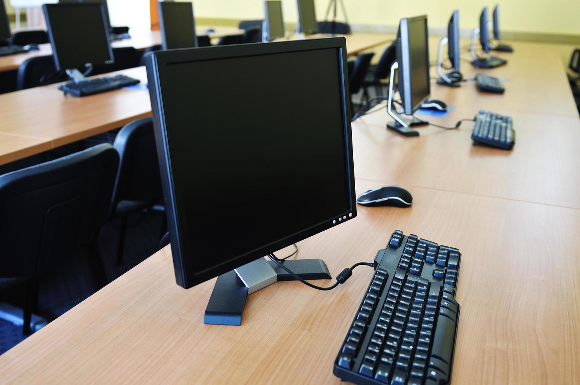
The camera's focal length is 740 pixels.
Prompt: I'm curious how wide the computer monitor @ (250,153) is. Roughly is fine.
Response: About 0.30 meters

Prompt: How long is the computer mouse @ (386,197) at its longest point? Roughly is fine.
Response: About 0.11 meters

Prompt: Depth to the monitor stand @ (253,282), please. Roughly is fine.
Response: About 1.18 meters

